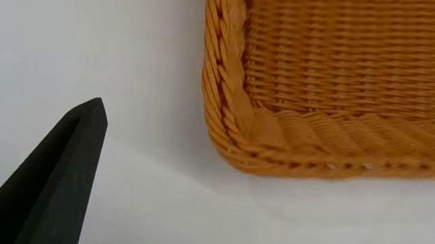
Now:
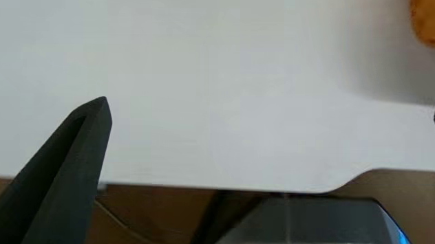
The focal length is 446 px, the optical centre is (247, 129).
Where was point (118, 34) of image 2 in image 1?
[145, 193]
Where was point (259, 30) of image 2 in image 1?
[303, 238]
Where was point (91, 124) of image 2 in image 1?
on the gripper
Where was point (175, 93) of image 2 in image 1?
out of view
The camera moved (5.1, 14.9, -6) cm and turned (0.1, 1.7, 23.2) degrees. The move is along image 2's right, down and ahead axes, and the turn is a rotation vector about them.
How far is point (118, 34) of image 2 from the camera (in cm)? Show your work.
Same point in image 1: (145, 193)
Lens distortion: small
Corrected for the turn = (145, 193) rotated by (-0.1, -1.7, -23.2) degrees = (165, 232)
Parallax in y = 232 - 34 = 198 px
Pixels from centre = 232 - 129 = 103 px
Depth = (focal length * move down - pixels from centre * move ahead) / parallax = (446 * 14.9 - 103 * (-6)) / 198 = (6645.4 - (-618)) / 198 = 7263.4 / 198 = 36.7 cm
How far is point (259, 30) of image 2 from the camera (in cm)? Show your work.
Same point in image 1: (303, 238)
Lens distortion: small
Corrected for the turn = (303, 238) rotated by (-0.1, -1.7, -23.2) degrees = (328, 210)
Parallax in y = 210 - 30 = 180 px
Pixels from centre = 210 - 129 = 81 px
Depth = (focal length * move down - pixels from centre * move ahead) / parallax = (446 * 14.9 - 81 * (-6)) / 180 = (6645.4 - (-486)) / 180 = 7131.4 / 180 = 39.6 cm
